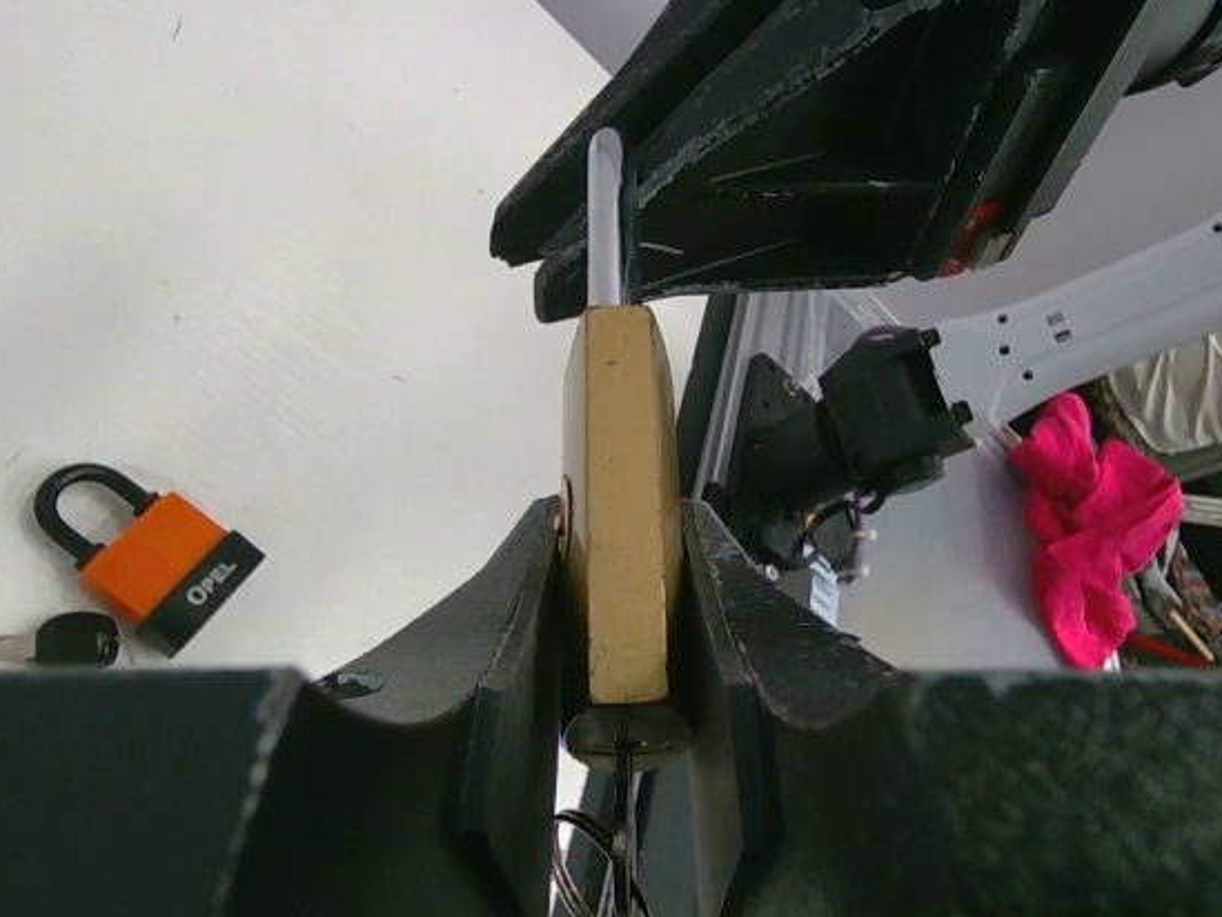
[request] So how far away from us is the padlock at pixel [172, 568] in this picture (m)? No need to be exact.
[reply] I'd say 0.30 meters.
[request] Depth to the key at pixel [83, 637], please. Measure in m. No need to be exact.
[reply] About 0.28 meters from the camera.
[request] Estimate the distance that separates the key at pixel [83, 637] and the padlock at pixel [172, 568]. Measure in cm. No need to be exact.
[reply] Just about 3 centimeters.
